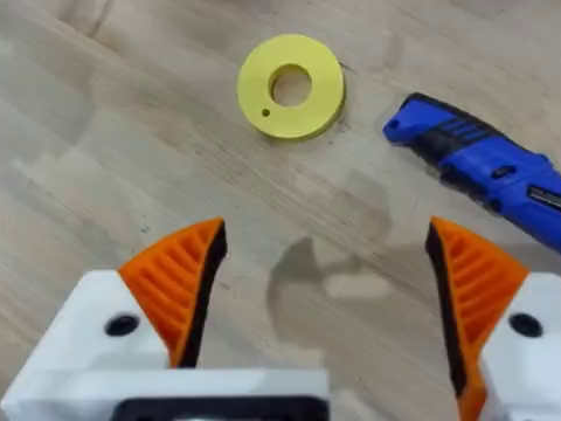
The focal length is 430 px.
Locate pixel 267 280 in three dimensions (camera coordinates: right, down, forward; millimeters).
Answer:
(-11, 58, 359)

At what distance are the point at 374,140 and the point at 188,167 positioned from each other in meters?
0.162

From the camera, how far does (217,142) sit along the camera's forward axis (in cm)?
37.7

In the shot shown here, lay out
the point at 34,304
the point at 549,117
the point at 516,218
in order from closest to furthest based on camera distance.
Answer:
the point at 516,218 < the point at 549,117 < the point at 34,304

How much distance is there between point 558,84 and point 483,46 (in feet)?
0.221

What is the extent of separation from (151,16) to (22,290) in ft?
0.893

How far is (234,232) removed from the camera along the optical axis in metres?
0.368

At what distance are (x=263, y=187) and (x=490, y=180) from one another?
0.586ft

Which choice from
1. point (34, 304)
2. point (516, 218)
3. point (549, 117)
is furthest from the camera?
point (34, 304)

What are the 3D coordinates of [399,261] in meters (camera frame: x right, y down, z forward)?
(0.096, 0.041, 0.341)

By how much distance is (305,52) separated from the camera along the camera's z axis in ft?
1.156

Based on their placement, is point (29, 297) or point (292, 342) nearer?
point (292, 342)

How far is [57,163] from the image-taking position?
40.2cm

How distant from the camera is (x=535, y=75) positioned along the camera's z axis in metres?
0.332

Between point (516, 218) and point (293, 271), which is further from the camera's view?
point (293, 271)

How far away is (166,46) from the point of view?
39.3 cm

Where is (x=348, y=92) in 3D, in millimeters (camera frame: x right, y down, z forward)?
(58, -100, 359)

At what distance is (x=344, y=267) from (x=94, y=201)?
0.228 metres

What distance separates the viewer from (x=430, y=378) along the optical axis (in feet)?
1.080

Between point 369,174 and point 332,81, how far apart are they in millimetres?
83

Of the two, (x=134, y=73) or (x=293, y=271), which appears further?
(x=134, y=73)

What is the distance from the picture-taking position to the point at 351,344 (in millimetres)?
343

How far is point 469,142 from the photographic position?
30.1 cm
